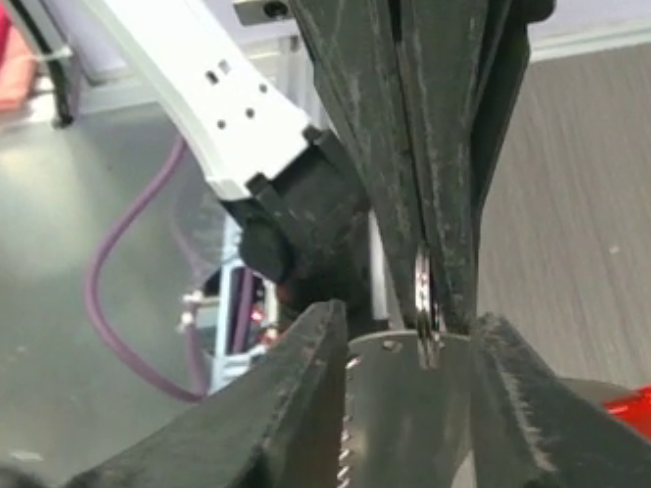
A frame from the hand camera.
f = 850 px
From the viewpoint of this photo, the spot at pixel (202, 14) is 487mm away.
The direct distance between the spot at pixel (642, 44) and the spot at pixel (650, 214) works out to 195mm.
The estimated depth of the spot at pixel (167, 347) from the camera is 641mm.
